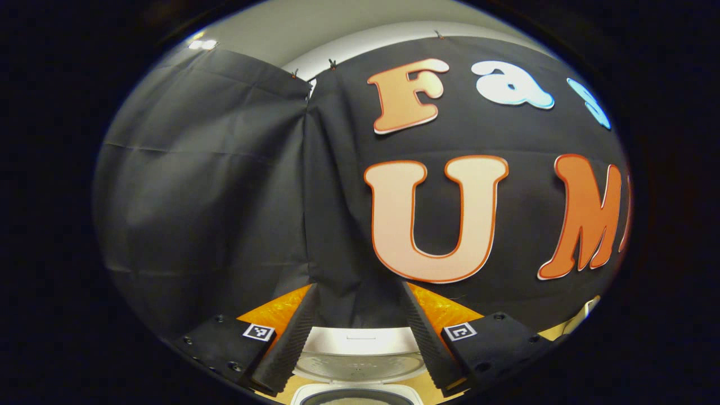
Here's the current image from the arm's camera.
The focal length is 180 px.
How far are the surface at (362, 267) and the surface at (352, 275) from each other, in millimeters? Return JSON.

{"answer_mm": 59}

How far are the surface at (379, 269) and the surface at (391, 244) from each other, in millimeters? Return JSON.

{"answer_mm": 104}

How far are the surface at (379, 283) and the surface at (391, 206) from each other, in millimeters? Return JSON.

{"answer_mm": 269}

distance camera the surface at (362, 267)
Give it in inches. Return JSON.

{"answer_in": 22.0}

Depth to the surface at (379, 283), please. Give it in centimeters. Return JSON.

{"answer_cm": 49.7}

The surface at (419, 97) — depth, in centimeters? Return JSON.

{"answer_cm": 42.5}

